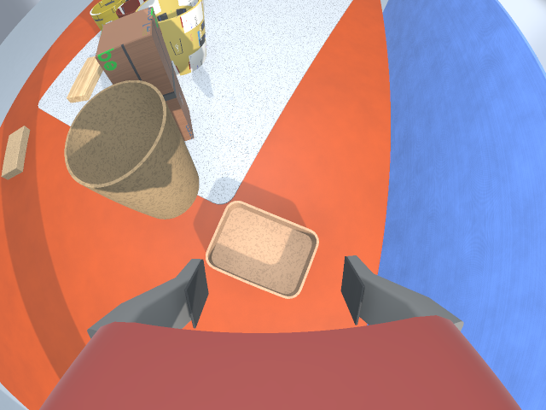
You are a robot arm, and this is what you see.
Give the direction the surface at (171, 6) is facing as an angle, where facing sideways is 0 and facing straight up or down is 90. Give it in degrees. 3
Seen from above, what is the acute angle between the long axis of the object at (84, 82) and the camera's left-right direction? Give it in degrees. 87
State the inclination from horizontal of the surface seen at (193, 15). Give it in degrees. 89
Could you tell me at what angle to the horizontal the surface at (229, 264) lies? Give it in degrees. 1
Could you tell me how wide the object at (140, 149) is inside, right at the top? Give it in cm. 7.5
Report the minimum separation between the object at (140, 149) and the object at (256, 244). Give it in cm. 3.5
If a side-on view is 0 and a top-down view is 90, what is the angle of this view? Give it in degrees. 76
